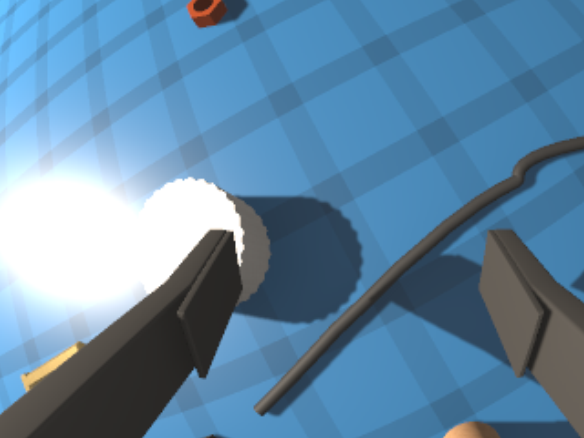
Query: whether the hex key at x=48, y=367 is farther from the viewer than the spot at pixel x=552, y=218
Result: yes
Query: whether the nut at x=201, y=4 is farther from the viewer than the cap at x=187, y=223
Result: yes
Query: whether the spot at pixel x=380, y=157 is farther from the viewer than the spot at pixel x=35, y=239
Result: no
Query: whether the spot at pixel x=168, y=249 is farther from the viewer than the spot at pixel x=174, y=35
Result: no
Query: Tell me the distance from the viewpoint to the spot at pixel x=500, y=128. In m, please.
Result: around 0.147 m
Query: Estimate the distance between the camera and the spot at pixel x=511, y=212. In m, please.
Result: around 0.140 m
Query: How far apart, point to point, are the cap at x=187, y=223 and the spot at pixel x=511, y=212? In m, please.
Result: around 0.127 m
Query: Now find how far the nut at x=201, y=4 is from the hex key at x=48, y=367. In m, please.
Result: around 0.218 m
